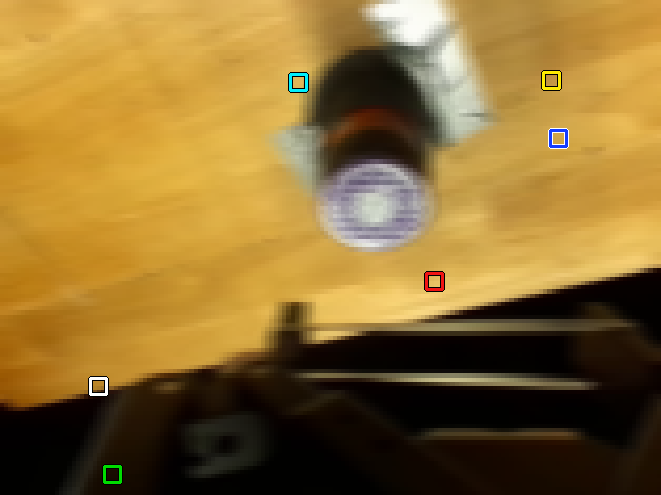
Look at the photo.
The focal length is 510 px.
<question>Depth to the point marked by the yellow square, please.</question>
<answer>386mm.</answer>
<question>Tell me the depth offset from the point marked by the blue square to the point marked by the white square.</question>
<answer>251mm.</answer>
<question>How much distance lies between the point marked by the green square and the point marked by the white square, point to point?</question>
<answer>654mm.</answer>
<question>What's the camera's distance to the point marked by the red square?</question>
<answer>520mm.</answer>
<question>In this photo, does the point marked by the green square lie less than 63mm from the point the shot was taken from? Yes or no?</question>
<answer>No.</answer>
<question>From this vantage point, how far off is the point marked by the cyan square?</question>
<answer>400mm.</answer>
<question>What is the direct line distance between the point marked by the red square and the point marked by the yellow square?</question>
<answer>222mm.</answer>
